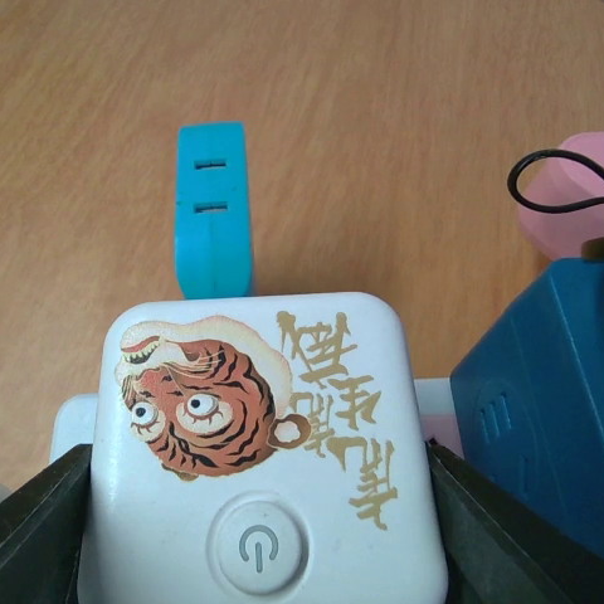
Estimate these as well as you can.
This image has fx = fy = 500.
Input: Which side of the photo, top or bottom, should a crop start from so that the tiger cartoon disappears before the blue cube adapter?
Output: Bottom.
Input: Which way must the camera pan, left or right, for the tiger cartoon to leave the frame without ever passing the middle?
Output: Right.
